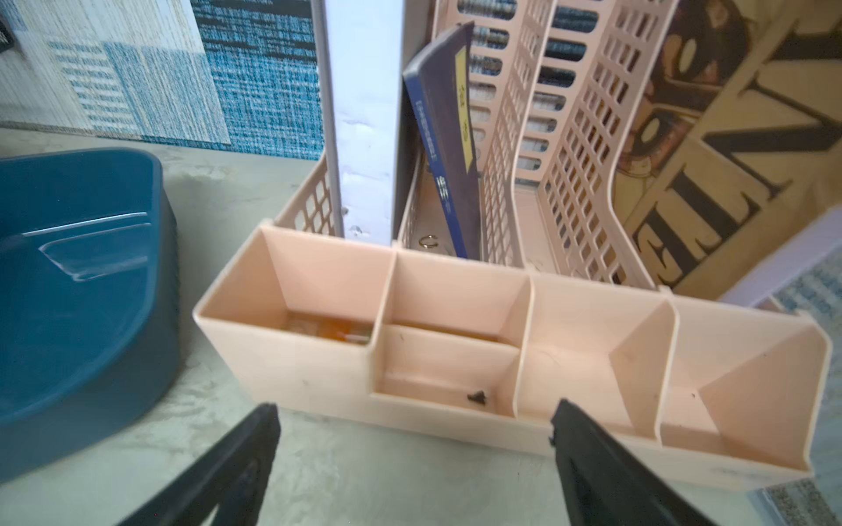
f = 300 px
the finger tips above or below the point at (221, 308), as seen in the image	below
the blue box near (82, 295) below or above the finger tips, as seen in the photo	above
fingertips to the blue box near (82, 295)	12 in
